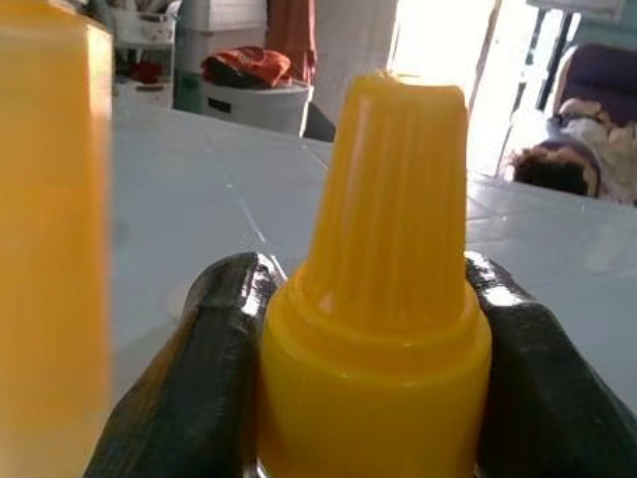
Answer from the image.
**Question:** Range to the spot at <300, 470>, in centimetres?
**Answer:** 6.7 centimetres

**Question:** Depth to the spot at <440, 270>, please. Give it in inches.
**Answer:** 2.5 inches

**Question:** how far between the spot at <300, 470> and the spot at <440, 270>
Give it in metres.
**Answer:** 0.029 metres

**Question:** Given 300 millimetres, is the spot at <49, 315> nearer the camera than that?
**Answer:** Yes

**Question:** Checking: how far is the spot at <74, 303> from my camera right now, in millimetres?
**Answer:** 184 millimetres

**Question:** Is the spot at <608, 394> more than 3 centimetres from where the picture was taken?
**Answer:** Yes

